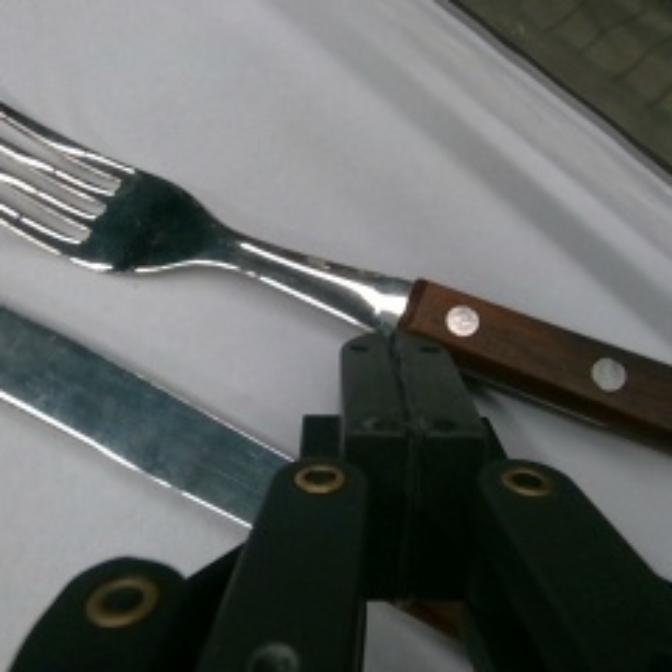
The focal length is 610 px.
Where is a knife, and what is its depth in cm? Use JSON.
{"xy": [4, 354], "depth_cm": 11.4}
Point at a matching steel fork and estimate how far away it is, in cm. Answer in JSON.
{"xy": [99, 211], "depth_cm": 12.5}
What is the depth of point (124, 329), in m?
0.117
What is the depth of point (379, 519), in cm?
7.4
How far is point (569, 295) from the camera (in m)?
0.120
